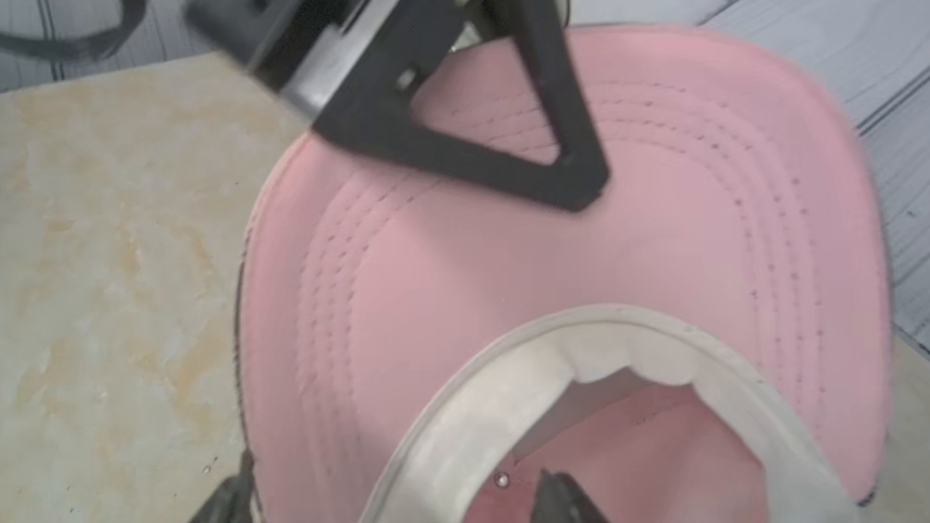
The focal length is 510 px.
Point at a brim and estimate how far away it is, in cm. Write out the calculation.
Pixel: (396, 266)
Endpoints: (239, 367), (880, 229)
Span in the image = √((880 − 239)² + (367 − 229)²) = 656 px
Physical span ≈ 16.3 cm
Distance = focal length × physical span ÷ span in the image = 510 × 16.3 ÷ 656 = 12.7 cm
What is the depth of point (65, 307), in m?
0.368
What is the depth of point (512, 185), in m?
0.126
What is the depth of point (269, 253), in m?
0.118
